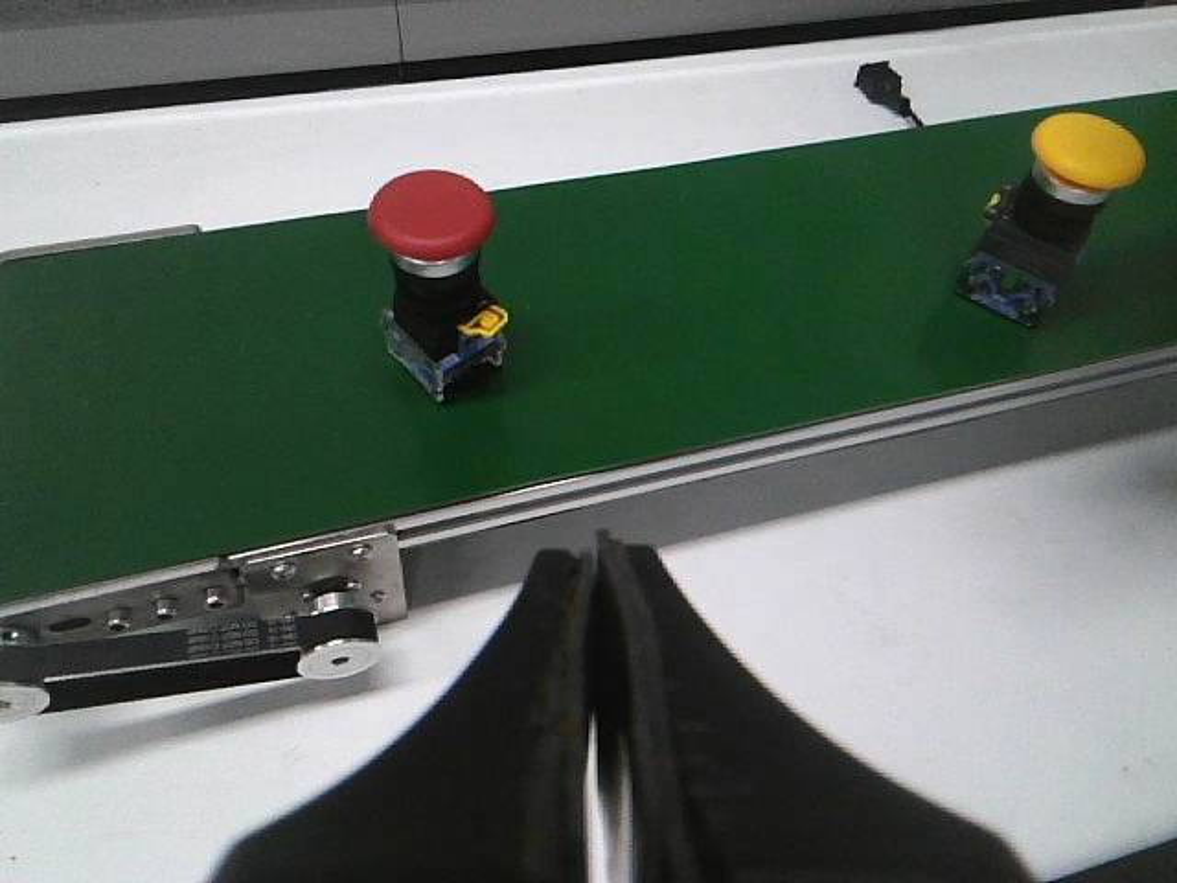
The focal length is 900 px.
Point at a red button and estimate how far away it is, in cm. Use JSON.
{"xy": [431, 216], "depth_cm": 26.9}
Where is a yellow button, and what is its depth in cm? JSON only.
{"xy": [1089, 151], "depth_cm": 31.5}
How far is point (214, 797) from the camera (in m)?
0.307
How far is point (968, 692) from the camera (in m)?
0.345
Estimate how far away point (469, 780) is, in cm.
6.7
